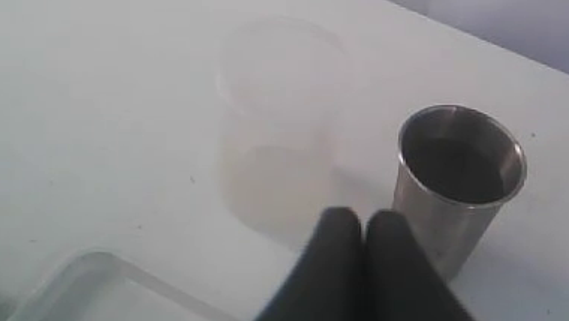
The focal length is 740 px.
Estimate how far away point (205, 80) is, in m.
0.698
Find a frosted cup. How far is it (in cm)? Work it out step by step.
Pixel: (283, 66)
Edge pixels: (262, 230), (292, 19)
Apparent size = √((292 − 262)² + (230 − 19)²) = 213 px
Physical size ≈ 16.8 cm
Depth = focal length × physical size ÷ apparent size = 740 × 16.8 ÷ 213 = 58.4 cm
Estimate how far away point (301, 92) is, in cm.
55.0
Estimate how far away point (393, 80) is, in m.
0.738
